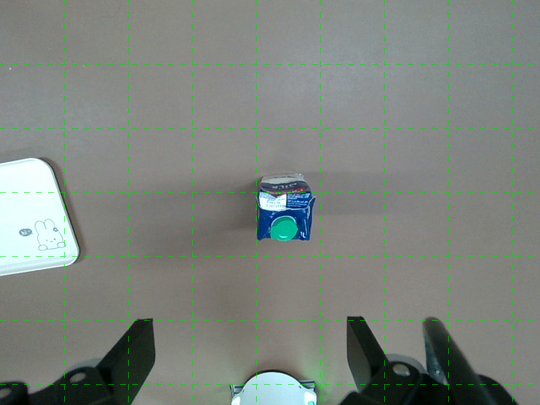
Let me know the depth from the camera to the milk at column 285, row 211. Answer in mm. 405 millimeters.
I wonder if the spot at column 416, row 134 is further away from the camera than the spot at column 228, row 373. No.
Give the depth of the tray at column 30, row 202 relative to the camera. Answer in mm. 633 millimeters.
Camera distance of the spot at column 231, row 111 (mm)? 577 millimeters.
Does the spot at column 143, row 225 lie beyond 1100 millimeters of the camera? No.
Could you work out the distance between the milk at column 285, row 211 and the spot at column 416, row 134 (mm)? 317 millimeters.
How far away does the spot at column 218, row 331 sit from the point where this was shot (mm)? 692 millimeters.
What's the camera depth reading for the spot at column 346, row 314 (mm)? 667 millimeters.
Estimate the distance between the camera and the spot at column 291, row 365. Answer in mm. 705 millimeters.
